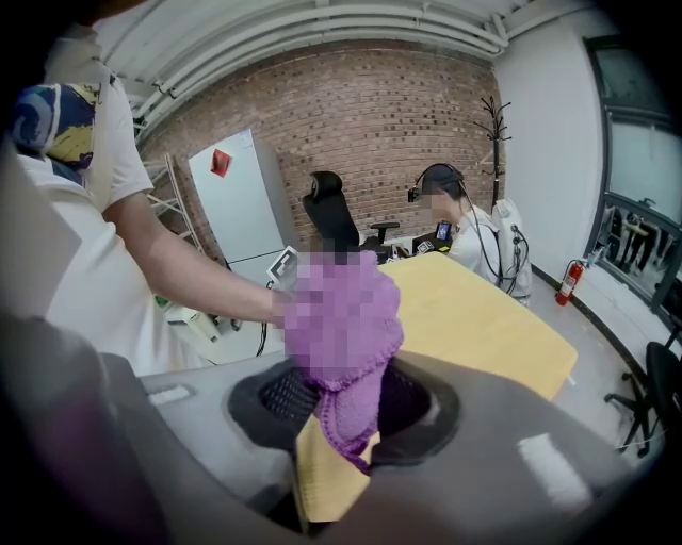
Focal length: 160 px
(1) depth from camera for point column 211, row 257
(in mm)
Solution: 1687
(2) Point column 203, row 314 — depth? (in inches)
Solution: 45.4
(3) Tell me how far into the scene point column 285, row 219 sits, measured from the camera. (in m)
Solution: 1.250
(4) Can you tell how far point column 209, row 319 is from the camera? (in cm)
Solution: 121.8
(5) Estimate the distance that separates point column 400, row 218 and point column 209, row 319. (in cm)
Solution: 217.5
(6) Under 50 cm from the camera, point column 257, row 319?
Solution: yes
